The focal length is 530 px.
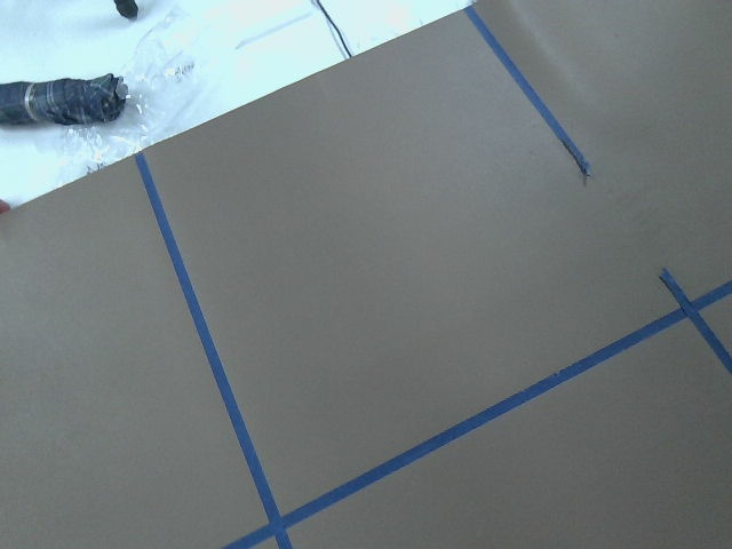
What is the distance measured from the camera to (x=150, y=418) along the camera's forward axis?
473 millimetres

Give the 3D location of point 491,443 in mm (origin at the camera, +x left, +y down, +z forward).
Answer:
(-104, 138, 445)

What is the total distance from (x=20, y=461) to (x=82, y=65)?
1.800 ft

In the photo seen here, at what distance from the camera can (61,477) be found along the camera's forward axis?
18.14 inches

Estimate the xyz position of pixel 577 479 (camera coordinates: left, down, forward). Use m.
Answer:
(-0.170, 0.164, 0.430)

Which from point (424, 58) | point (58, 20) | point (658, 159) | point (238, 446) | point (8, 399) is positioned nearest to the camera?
point (238, 446)

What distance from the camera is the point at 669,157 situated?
524 millimetres

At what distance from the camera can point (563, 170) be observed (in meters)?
0.527

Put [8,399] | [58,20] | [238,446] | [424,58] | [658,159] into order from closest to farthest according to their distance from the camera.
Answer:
1. [238,446]
2. [8,399]
3. [658,159]
4. [424,58]
5. [58,20]

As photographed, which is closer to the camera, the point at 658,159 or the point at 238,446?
the point at 238,446

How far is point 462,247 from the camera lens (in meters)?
0.507

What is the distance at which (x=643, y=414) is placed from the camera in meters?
0.444

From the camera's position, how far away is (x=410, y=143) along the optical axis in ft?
1.806

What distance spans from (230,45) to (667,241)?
59.7cm

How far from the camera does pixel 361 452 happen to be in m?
0.450

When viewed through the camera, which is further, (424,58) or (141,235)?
(424,58)

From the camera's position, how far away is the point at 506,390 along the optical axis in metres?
0.459

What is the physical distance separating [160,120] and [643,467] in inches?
25.97

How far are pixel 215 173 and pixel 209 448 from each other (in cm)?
27.5

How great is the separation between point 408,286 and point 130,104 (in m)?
0.456

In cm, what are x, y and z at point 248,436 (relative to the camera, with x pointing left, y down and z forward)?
(10.2, 13.8, 46.2)

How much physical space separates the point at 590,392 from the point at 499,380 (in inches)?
3.02
